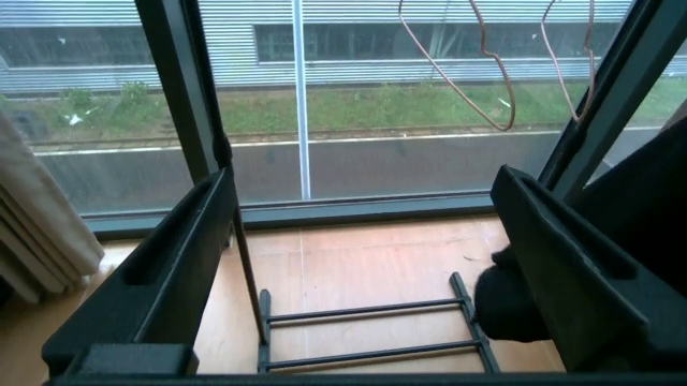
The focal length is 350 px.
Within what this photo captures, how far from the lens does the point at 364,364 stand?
1110 mm
